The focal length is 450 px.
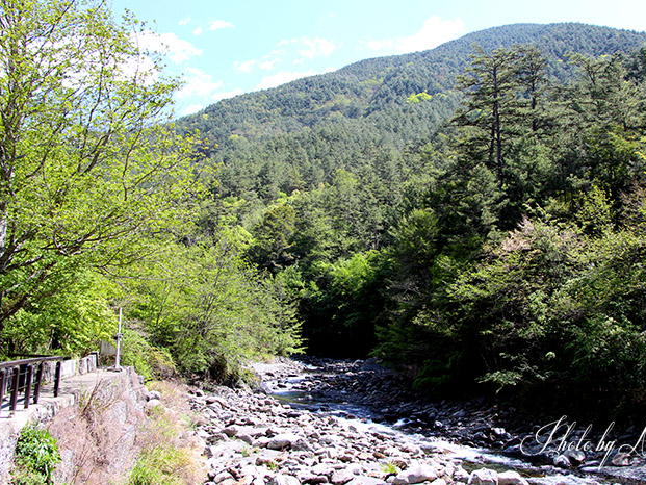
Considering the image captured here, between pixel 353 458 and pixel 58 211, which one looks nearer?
pixel 58 211

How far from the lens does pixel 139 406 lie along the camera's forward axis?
38.2ft

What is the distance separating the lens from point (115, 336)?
46.0ft

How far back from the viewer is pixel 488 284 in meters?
20.9

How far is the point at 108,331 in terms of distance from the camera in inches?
511

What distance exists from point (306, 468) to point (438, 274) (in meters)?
18.1

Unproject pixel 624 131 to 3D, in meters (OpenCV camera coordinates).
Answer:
(18.75, -6.88, 27.22)

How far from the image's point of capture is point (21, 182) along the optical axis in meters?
8.87

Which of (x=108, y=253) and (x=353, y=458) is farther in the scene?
(x=353, y=458)

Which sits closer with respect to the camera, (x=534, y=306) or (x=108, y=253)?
(x=108, y=253)

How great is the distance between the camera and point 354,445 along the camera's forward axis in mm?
14121

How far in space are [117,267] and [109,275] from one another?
2.17 feet

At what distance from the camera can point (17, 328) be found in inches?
386

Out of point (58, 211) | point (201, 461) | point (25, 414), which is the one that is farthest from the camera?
point (201, 461)

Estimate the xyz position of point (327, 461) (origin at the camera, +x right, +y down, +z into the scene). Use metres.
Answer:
(0.12, 5.79, 11.87)

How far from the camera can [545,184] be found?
27.9 m

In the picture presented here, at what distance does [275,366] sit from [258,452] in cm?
2551

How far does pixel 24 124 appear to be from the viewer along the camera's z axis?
9241mm

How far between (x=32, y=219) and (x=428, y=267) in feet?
86.2

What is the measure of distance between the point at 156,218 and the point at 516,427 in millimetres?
15524

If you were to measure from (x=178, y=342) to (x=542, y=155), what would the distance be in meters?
24.9

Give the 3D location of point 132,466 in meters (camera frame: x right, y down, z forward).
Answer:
(-3.74, 4.41, 8.97)

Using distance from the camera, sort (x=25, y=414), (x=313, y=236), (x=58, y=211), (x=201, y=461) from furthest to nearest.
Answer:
(x=313, y=236)
(x=201, y=461)
(x=58, y=211)
(x=25, y=414)
